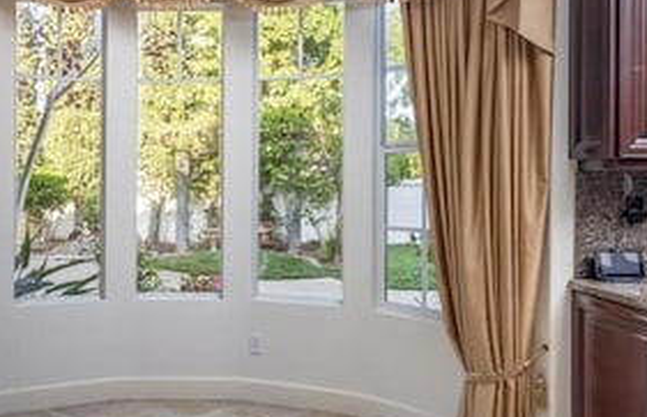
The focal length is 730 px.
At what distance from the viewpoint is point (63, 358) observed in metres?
4.04

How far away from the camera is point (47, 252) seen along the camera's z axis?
4.06 meters

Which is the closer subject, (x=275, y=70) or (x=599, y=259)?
(x=599, y=259)

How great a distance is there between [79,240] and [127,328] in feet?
1.95

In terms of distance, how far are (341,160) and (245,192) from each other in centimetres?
59

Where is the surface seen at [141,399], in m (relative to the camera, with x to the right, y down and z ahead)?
(-1.07, 1.12, 4.20)

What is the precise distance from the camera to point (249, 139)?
14.1 ft

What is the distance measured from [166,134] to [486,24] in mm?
1905

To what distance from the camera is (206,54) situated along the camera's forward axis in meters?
4.29

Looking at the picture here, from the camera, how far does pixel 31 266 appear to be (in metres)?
4.01

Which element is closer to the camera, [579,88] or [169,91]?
[579,88]

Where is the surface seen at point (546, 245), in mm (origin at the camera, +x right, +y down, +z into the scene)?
(914, 152, 3366)

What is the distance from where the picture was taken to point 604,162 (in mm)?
3122

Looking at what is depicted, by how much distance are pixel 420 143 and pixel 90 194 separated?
192 cm

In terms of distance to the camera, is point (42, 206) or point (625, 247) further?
point (42, 206)

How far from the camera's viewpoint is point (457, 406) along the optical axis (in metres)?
3.73

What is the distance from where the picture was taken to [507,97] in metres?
3.31

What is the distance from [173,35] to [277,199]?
1.16m

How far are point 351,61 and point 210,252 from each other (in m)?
1.38

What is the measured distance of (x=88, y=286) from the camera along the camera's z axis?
4184mm

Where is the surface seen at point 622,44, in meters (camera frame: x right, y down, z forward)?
(1.10, -0.62, 3.04)
